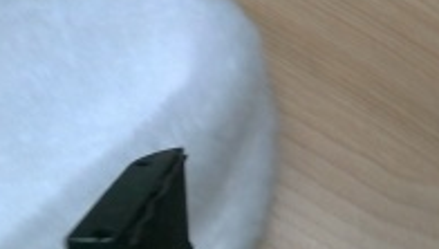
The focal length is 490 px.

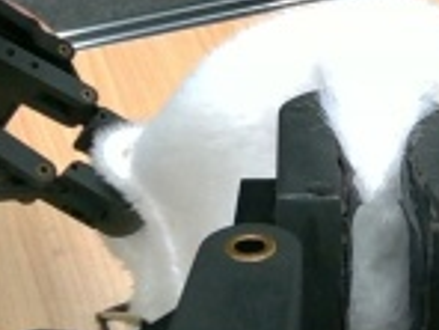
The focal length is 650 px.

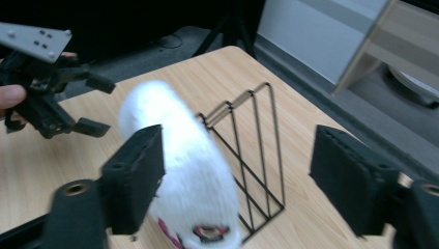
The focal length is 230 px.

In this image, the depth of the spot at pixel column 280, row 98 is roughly 50 cm.
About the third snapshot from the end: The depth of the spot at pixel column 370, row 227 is 17 cm.
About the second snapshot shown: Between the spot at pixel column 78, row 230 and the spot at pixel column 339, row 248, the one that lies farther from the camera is the spot at pixel column 78, row 230.
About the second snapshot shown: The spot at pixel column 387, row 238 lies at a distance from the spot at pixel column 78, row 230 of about 34 cm.
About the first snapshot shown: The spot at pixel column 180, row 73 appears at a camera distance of 17 cm.
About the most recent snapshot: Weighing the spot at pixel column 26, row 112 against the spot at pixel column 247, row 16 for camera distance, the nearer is the spot at pixel column 26, row 112.
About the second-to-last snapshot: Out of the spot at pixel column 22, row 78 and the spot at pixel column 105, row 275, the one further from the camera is the spot at pixel column 105, row 275.
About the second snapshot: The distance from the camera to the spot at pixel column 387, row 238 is 9 cm.
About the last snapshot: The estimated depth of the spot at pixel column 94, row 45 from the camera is 136 cm.
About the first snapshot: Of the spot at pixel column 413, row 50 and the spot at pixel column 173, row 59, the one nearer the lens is the spot at pixel column 173, row 59.
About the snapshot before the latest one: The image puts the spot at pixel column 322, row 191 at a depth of 8 cm.
